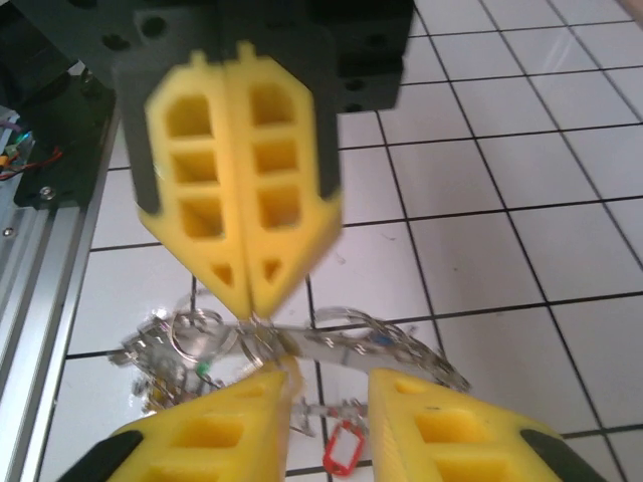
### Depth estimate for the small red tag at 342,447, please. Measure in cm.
27.9cm

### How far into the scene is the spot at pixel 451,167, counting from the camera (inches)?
16.4in

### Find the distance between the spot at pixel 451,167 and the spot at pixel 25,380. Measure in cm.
42.6cm

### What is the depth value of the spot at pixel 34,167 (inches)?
15.9in

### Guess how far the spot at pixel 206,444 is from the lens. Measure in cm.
7.2cm

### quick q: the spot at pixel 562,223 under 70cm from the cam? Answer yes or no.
yes

